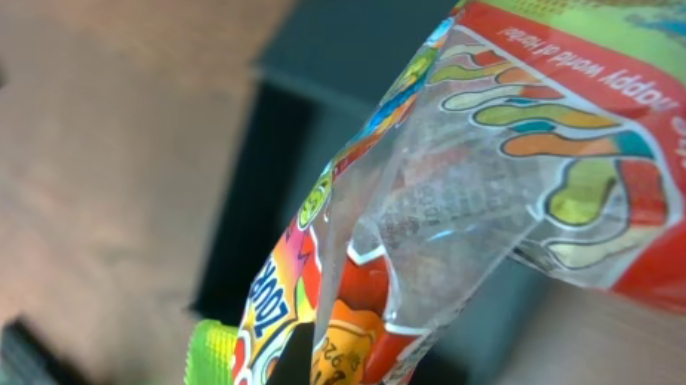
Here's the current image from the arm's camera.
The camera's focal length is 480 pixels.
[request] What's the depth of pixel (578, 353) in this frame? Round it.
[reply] About 30cm.
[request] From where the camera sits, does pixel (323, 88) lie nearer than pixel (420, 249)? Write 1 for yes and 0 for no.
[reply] 0
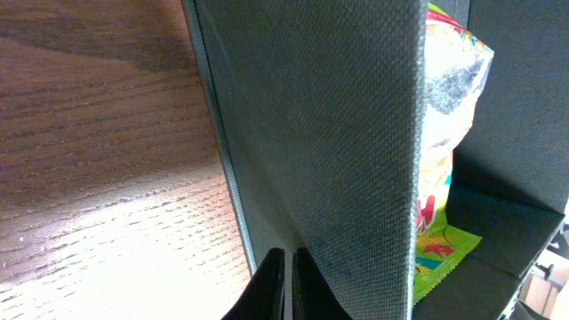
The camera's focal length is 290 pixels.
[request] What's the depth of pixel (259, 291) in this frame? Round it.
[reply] About 6cm.
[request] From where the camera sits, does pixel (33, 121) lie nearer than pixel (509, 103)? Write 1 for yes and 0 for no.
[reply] 1
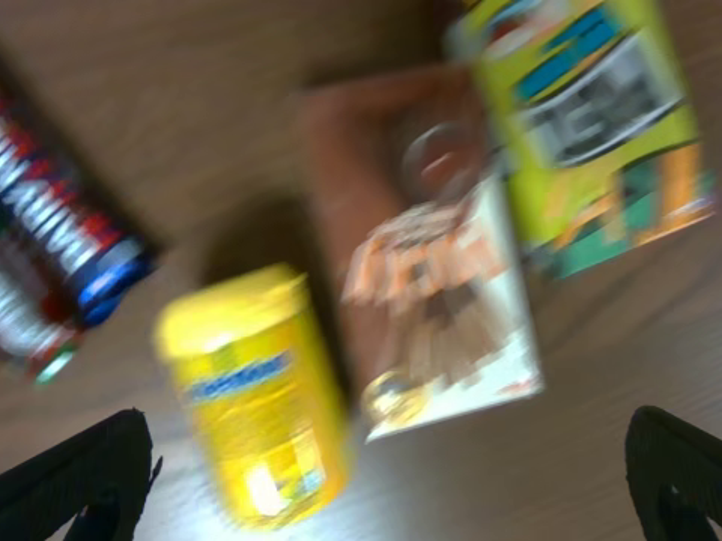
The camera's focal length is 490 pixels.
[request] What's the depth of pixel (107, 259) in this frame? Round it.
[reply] About 21cm.
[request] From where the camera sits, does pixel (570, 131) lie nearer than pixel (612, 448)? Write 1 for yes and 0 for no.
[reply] 1
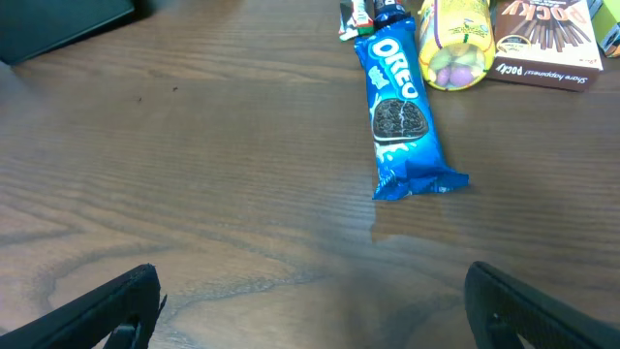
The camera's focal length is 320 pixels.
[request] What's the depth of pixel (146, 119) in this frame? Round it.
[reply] About 30cm.
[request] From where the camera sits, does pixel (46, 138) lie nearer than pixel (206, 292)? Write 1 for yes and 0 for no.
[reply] 0
